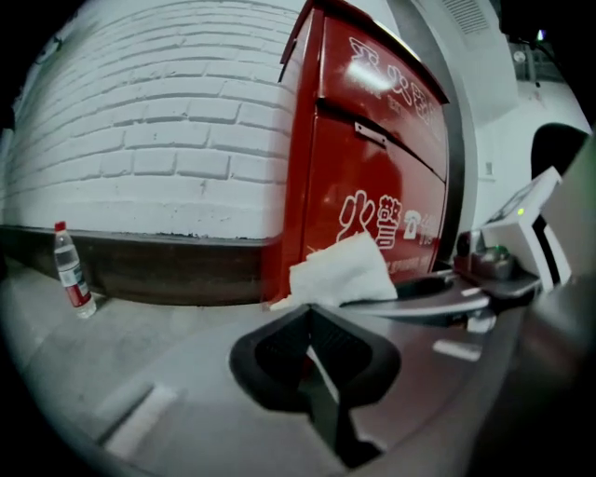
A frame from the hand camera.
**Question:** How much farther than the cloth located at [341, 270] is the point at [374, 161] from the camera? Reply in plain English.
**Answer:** The point at [374, 161] is farther by 35 mm.

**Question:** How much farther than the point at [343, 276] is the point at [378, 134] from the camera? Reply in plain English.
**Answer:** The point at [378, 134] is farther by 27 mm.

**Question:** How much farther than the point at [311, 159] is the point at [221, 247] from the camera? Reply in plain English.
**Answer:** The point at [221, 247] is farther by 164 mm.

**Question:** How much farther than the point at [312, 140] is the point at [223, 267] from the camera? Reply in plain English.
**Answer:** The point at [223, 267] is farther by 178 mm.

